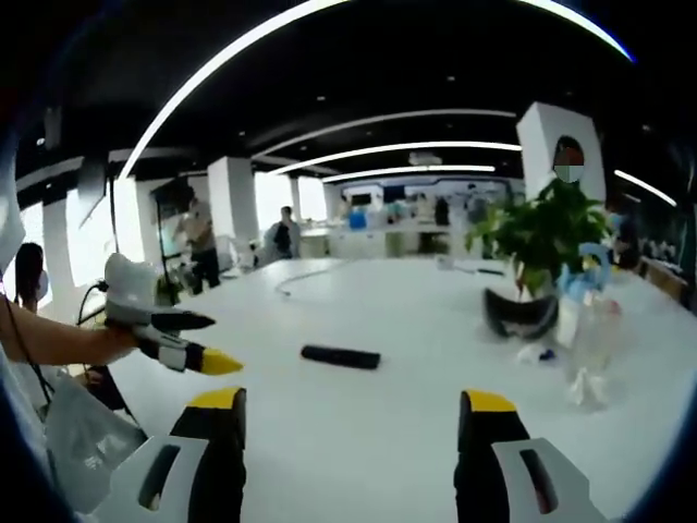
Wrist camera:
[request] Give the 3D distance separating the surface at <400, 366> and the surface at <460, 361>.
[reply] roughly 10.6 cm
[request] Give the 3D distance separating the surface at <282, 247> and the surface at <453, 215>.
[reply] roughly 243.4 cm
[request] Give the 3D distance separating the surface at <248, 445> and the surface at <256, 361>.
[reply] roughly 20.4 cm
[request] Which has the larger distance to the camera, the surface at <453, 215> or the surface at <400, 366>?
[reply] the surface at <453, 215>
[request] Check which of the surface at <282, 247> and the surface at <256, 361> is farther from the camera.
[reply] the surface at <282, 247>
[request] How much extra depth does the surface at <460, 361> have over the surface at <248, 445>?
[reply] roughly 12.8 cm
